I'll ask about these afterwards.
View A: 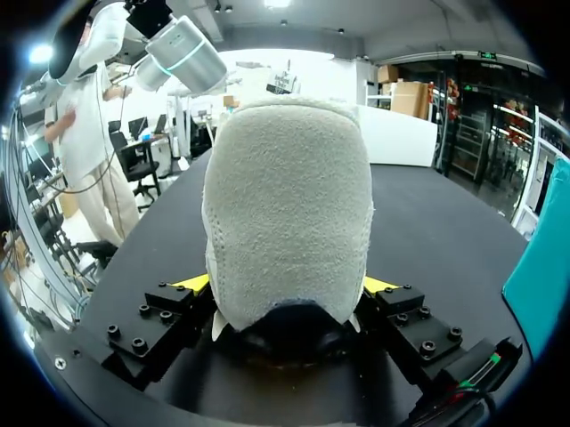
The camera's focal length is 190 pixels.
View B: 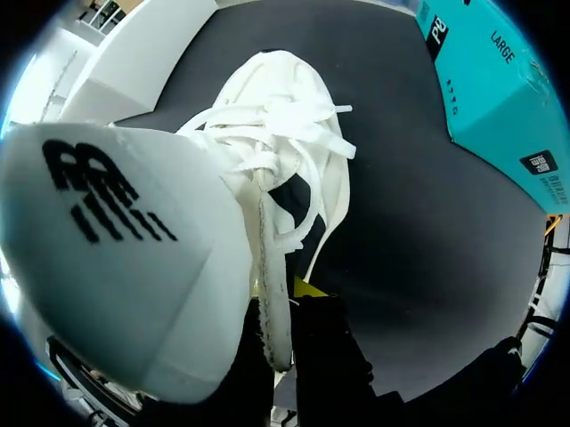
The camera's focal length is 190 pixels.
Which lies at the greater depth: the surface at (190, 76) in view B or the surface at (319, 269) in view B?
the surface at (190, 76) in view B
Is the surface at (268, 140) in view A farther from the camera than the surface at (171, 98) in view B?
no
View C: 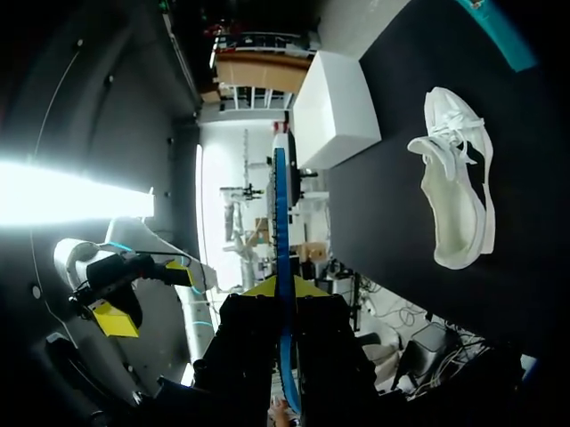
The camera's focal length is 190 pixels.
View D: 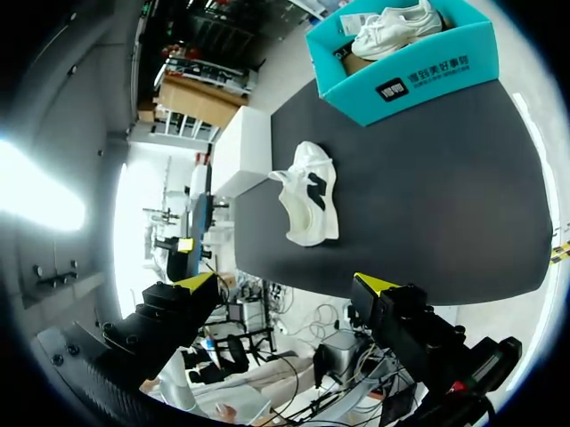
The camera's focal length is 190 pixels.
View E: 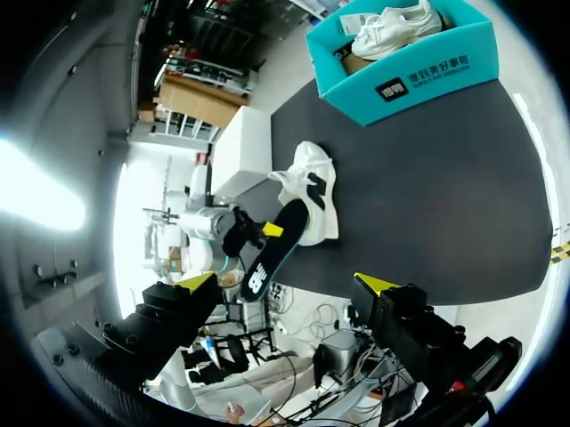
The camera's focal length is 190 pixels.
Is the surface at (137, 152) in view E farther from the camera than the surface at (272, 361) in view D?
yes
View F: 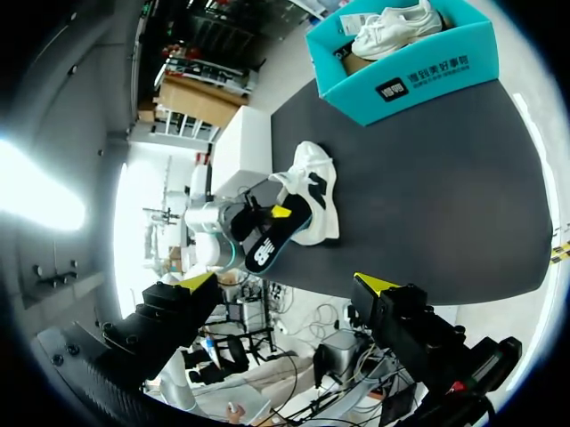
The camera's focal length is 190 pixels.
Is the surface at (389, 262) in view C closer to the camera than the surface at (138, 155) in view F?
yes
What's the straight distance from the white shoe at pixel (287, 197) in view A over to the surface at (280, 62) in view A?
around 179.5 cm
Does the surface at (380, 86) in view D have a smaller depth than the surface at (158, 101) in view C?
yes
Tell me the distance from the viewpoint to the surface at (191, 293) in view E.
around 7.5 cm
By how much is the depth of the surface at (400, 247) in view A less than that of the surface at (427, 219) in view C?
14.2 cm
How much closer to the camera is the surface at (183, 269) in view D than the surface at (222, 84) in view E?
238.0 cm
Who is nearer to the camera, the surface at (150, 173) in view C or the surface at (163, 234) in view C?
the surface at (150, 173) in view C
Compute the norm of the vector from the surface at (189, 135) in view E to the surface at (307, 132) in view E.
around 489.3 cm
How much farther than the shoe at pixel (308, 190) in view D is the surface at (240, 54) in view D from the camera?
around 310.2 cm
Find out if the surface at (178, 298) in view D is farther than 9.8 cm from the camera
no
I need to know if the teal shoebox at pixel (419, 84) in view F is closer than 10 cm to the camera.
no
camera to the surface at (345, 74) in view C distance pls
around 41.5 cm
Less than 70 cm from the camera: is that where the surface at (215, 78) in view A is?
yes
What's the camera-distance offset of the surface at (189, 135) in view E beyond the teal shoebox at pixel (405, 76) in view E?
around 407.3 cm
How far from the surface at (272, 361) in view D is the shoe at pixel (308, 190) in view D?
around 141.7 cm
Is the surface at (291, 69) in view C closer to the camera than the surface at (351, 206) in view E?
no
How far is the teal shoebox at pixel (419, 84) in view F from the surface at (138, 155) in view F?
around 532.7 cm
